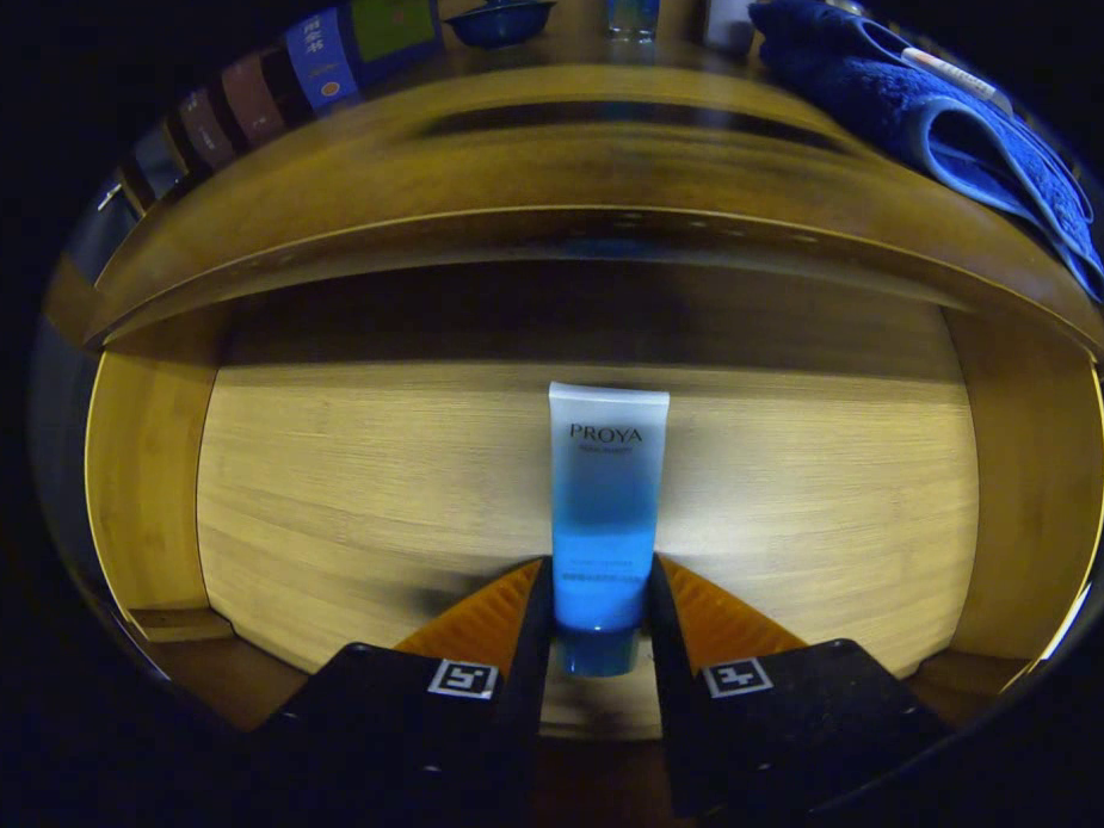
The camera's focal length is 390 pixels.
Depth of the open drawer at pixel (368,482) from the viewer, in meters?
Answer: Roughly 0.16m.
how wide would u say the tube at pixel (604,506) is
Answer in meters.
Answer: It's about 0.04m across.
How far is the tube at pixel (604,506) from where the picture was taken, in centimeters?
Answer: Around 13cm.
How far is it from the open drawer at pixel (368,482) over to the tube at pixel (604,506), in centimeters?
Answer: About 11cm, straight-line.
